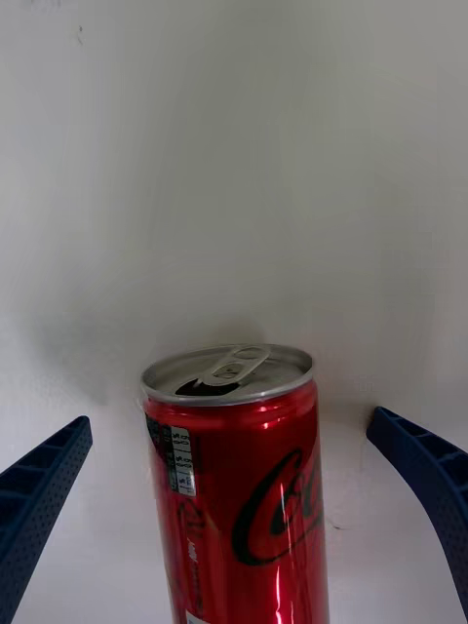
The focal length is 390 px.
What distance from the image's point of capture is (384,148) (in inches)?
4.69

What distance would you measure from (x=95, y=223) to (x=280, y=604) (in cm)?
13.2

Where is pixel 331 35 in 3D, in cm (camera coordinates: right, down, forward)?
(3.1, -8.6, 11.6)

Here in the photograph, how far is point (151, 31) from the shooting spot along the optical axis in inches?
4.93

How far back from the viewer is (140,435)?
15.2 cm

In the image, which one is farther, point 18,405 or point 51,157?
point 18,405

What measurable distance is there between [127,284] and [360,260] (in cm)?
8.3

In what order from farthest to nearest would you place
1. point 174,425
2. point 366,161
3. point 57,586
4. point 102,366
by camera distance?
point 57,586, point 102,366, point 366,161, point 174,425

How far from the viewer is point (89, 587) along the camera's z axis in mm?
170

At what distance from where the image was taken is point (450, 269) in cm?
12.2

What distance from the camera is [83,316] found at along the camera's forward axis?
0.148 m

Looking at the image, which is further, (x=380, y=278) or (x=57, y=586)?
(x=57, y=586)

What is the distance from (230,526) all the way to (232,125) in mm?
119

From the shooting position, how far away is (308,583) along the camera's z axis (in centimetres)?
10.4

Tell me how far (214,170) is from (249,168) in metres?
0.012

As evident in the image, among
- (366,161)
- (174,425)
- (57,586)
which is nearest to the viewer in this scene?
(174,425)

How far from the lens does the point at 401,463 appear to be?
0.114 m

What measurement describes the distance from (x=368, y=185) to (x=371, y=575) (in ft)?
0.472

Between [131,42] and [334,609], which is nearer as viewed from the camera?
[131,42]

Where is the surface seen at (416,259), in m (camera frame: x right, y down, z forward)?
(0.060, -0.018, 0.123)

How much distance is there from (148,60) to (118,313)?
88mm

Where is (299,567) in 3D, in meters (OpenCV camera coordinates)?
(0.018, 0.067, 0.100)

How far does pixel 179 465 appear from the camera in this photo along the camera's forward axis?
9.4 centimetres
